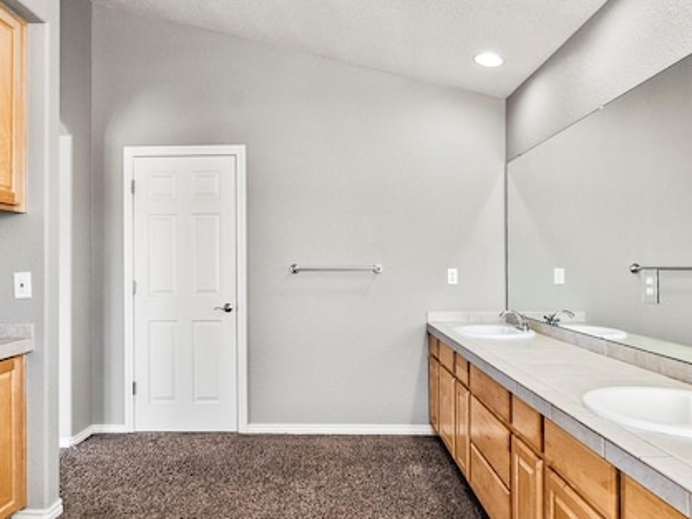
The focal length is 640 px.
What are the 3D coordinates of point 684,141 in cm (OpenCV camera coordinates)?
(118, -42, 226)

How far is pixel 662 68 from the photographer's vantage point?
7.55 feet

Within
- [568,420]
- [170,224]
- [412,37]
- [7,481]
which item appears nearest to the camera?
[568,420]

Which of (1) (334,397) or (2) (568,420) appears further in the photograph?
(1) (334,397)

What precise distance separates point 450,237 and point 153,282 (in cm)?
207

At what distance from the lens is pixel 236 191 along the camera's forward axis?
4.33 meters

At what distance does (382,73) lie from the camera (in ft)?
14.3

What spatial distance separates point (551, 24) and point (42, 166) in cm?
249

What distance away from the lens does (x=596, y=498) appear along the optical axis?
175 centimetres

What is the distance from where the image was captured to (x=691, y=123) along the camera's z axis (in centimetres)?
221

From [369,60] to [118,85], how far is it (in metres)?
1.76

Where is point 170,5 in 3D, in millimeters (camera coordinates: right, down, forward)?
(-1143, -1650, 3967)

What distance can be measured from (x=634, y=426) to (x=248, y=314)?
3.06 meters

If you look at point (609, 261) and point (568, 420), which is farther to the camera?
point (609, 261)

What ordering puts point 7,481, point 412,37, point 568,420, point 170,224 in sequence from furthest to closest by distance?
point 170,224 > point 412,37 > point 7,481 > point 568,420

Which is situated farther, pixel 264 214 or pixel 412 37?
pixel 264 214

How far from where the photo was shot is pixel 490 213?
14.5 ft

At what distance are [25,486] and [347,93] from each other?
9.90 feet

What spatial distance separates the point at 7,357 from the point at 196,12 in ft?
8.12

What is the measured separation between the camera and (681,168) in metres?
2.28

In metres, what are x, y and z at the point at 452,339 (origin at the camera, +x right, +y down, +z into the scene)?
(0.59, 0.44, 3.64)

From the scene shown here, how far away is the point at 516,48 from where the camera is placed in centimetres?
343

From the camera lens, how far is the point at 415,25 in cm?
340
